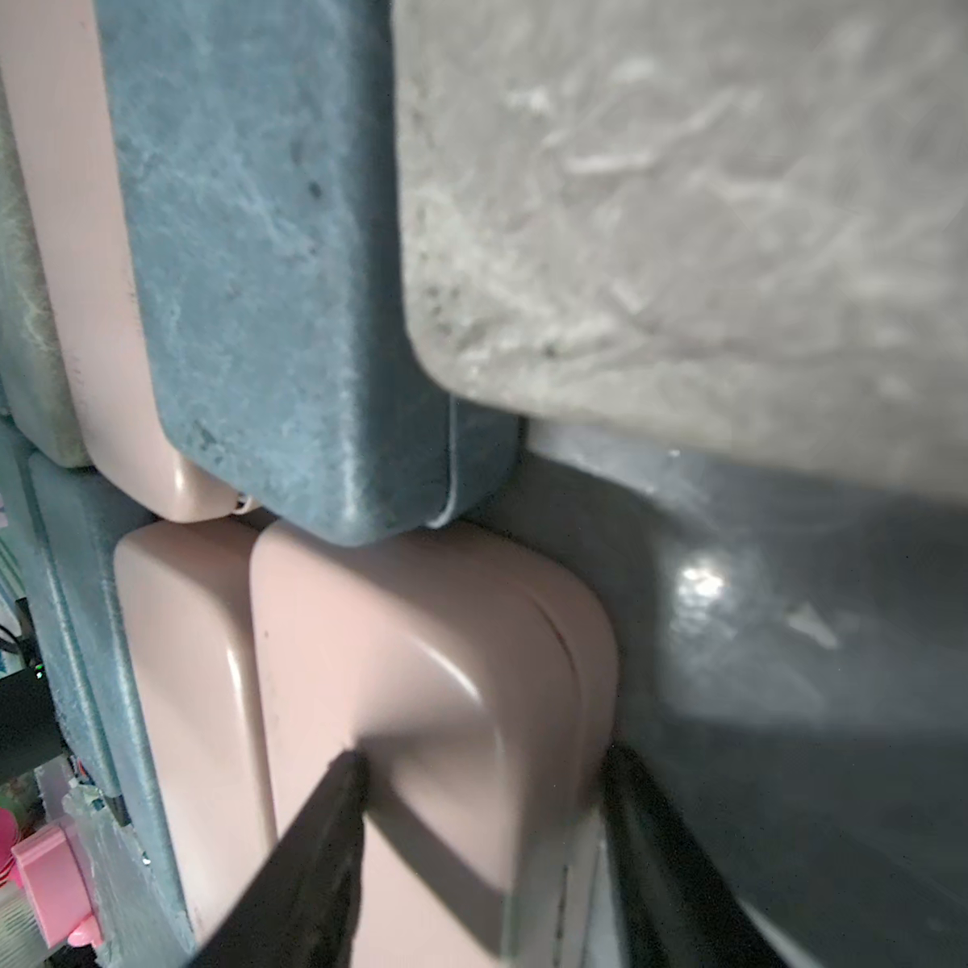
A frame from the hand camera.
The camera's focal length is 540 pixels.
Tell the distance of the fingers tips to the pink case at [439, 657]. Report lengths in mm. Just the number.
33

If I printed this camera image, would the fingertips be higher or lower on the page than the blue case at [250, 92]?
Lower

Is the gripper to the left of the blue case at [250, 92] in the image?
No

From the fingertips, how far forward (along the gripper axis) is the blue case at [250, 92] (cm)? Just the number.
1.3

